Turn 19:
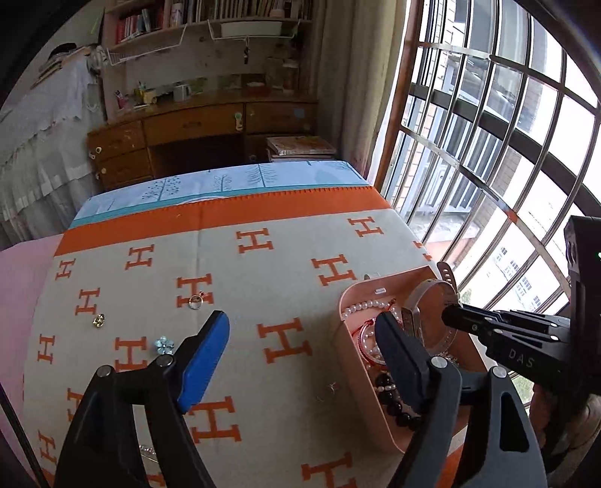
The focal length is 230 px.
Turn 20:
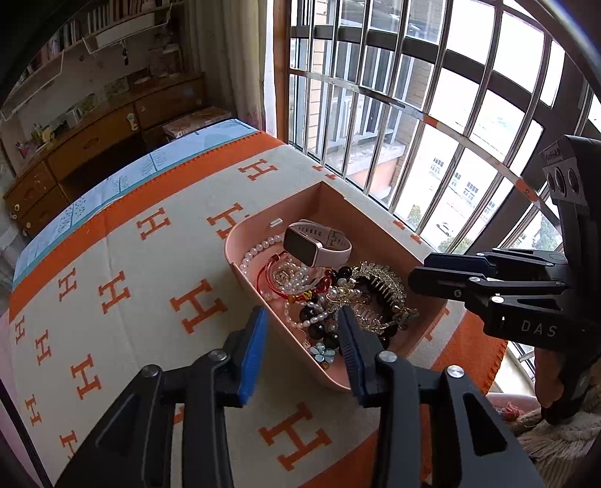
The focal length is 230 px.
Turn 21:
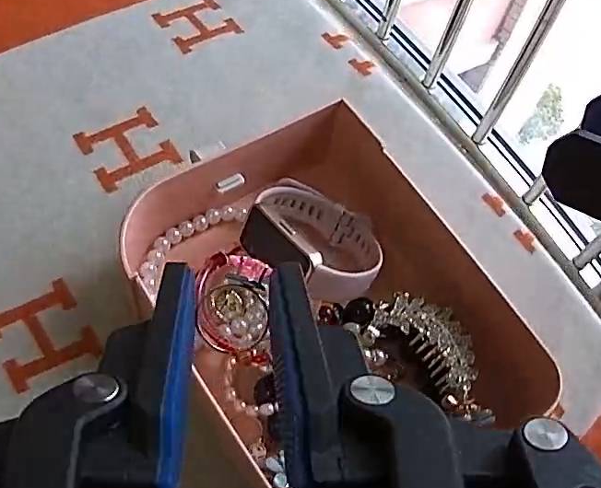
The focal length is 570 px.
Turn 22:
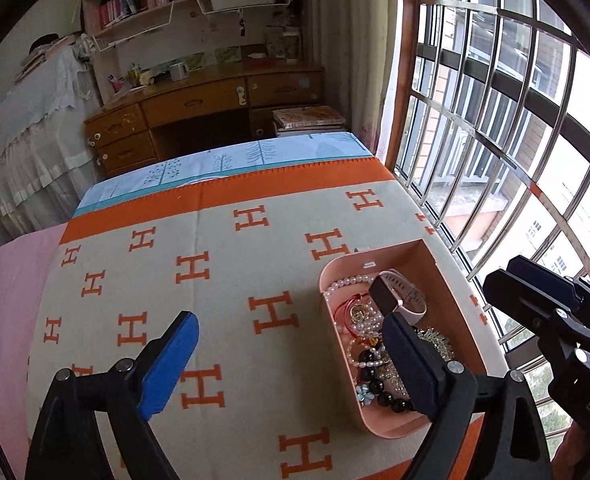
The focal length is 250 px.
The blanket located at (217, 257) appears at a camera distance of 30.1 centimeters.
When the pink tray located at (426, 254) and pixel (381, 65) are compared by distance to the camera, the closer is the pink tray located at (426, 254).
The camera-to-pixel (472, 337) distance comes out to 17.3 centimeters.
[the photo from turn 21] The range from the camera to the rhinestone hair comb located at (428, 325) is 25.0 centimeters.
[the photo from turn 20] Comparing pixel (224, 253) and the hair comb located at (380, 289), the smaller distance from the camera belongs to the hair comb located at (380, 289).
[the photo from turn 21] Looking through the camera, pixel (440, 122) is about 82.1 centimeters away.
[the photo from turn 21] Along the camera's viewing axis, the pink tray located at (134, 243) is 23.2 centimeters out.
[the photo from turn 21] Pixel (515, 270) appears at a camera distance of 30.0 centimeters.
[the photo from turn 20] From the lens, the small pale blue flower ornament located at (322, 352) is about 17.2 centimeters away.
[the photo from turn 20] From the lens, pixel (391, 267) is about 21.6 centimeters away.
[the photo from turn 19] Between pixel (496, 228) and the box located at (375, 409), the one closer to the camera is the box located at (375, 409).
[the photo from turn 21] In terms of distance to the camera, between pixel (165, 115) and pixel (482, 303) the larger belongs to pixel (165, 115).
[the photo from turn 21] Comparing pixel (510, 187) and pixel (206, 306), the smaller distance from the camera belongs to pixel (206, 306).
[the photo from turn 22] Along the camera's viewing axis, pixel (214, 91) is 89.2 centimeters out.
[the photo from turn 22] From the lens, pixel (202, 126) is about 114.7 centimeters away.
